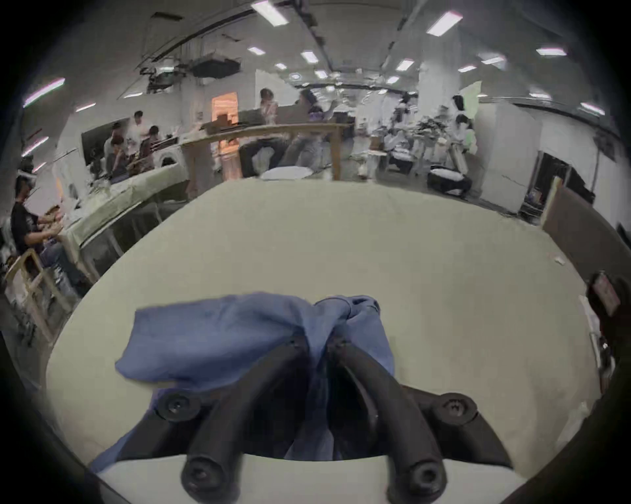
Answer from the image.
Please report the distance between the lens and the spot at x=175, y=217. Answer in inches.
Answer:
22.2 in.
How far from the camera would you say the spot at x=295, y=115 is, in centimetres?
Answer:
Depth: 150.7 cm.
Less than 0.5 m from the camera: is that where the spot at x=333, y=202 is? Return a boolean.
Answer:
False
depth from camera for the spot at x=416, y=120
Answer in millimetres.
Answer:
Roughly 2287 mm from the viewpoint.
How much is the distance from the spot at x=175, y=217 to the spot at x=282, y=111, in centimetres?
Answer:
That's roughly 160.8 cm.
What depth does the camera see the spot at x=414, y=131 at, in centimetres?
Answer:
Around 252.7 cm.
